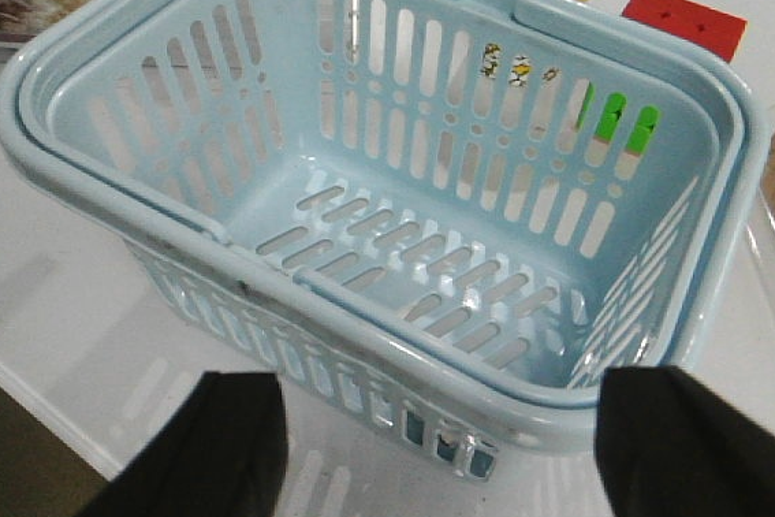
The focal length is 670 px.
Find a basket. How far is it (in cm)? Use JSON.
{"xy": [447, 190], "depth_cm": 48.0}
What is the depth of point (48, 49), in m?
0.307
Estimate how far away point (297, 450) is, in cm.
39.3
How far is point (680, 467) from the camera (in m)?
0.087
